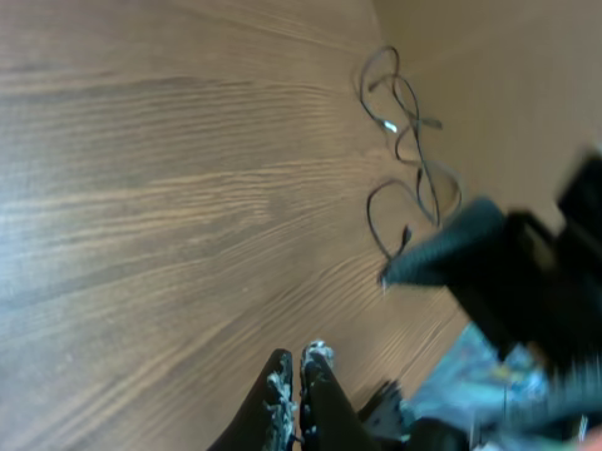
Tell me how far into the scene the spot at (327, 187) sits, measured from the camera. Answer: 64.2 cm
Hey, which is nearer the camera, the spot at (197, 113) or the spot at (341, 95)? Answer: The spot at (197, 113)
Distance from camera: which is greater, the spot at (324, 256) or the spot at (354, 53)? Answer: The spot at (354, 53)
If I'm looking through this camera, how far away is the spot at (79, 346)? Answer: 33.4 cm
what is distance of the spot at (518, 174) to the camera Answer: 83.6 cm
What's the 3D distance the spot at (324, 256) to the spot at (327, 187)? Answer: 11.5 cm
